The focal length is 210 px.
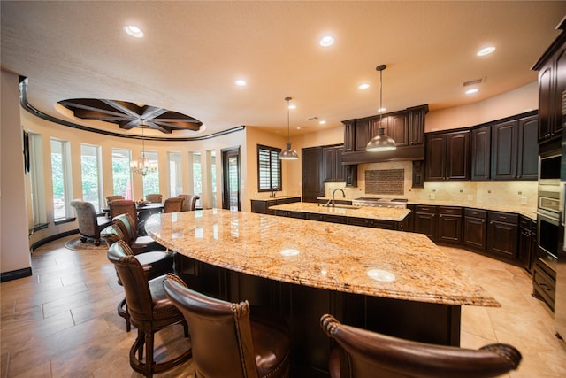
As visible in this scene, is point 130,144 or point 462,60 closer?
point 462,60

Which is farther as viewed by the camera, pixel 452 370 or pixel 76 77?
pixel 76 77

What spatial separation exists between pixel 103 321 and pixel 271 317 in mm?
2051

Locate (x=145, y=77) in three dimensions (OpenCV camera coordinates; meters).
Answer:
(-1.93, -1.57, 2.99)

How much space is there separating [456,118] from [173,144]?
8076 mm

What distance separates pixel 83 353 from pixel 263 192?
4.75 m

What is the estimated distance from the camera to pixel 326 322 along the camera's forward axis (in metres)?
0.66

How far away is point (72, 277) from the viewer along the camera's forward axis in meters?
3.06

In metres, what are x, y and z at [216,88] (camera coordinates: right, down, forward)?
(-1.07, -1.60, 3.40)

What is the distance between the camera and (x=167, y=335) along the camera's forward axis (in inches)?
77.7

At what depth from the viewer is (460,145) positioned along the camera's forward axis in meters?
4.25

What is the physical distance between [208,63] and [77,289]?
10.9ft

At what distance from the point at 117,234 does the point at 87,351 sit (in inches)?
39.7

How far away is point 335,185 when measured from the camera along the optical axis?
6.09m

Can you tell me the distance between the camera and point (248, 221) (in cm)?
241

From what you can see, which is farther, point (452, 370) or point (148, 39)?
point (148, 39)

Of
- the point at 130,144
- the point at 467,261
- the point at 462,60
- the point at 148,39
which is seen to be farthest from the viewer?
the point at 130,144

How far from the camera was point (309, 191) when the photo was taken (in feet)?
21.4

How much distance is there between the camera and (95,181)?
610cm

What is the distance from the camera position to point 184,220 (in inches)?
98.7

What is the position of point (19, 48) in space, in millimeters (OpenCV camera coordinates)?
(-2923, -1557, 2357)

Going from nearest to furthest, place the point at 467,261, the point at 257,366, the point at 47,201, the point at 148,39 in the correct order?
the point at 257,366 < the point at 148,39 < the point at 467,261 < the point at 47,201

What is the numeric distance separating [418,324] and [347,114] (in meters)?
4.56
